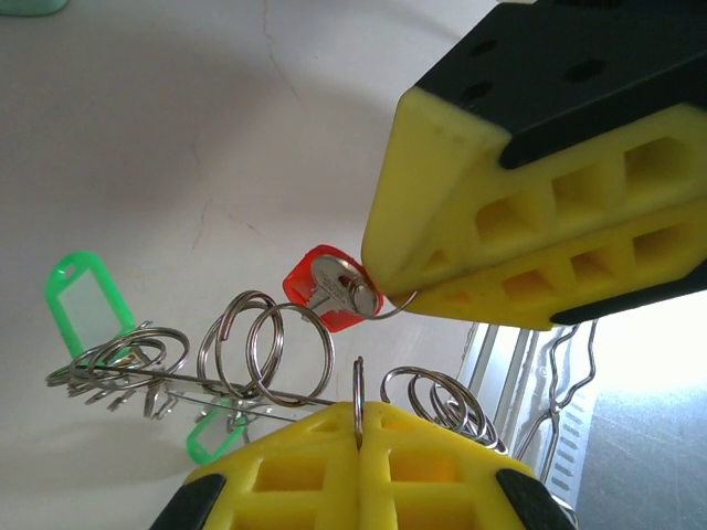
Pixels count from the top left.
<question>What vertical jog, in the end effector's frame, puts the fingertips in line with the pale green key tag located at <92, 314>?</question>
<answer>47 millimeters down.</answer>
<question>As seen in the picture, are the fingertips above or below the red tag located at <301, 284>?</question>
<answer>Below.</answer>
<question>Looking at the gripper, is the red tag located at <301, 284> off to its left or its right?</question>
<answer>Left.</answer>
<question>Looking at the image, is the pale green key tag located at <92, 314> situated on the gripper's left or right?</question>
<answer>Left.</answer>
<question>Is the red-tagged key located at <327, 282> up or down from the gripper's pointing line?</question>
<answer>Up.</answer>
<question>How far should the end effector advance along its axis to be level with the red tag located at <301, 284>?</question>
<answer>26 millimeters.</answer>
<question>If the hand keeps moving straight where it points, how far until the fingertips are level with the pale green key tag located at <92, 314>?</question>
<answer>119 millimeters.</answer>
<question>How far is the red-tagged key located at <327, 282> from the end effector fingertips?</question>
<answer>33 millimeters.</answer>
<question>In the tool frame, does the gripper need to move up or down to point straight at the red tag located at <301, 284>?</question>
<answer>Up.</answer>
